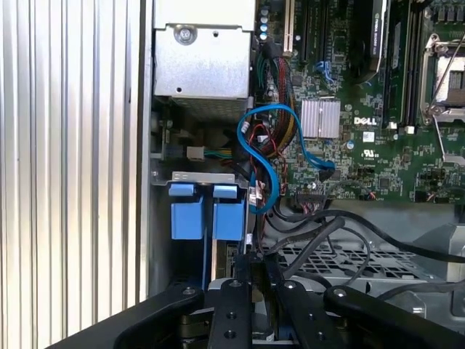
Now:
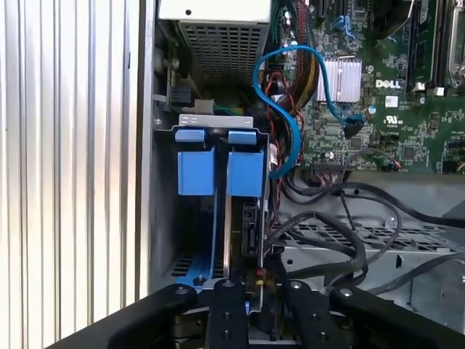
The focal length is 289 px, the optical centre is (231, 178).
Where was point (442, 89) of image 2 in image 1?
[412, 127]
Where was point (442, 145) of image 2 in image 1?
[414, 176]
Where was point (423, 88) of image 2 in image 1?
[395, 127]
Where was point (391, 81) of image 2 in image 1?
[368, 119]
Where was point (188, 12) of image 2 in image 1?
[179, 90]
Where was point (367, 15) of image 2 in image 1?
[345, 59]
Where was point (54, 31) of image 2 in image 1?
[61, 71]
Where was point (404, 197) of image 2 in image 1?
[381, 222]
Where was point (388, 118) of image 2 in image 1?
[365, 151]
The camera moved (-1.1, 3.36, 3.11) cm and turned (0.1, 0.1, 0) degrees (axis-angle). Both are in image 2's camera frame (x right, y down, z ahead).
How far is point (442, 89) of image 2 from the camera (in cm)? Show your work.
Match in image 1: (412, 127)
Lens distortion: small
Without the rotation = (412, 127) rotated by (-0.1, -0.1, 0) degrees = (411, 128)
Disparity in y = 128 - 89 = 39 px
Pixels from centre = 128 - 178 = -50 px
Depth = (focal length * move down - pixels from centre * move ahead) / disparity = (289 * 3.36 - (-50) * 3.11) / 39 = (971.04 - (-155.5)) / 39 = 1126.54 / 39 = 28.9 cm
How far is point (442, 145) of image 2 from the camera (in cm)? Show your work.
Match in image 1: (414, 176)
Lens distortion: small
Without the rotation = (414, 176) rotated by (-0.1, -0.1, 0) degrees = (413, 177)
Disparity in y = 177 - 145 = 32 px
Pixels from centre = 177 - 178 = -1 px
Depth = (focal length * move down - pixels from centre * move ahead) / disparity = (289 * 3.36 - (-1) * 3.11) / 32 = (971.04 - (-3.11)) / 32 = 974.15 / 32 = 30.4 cm
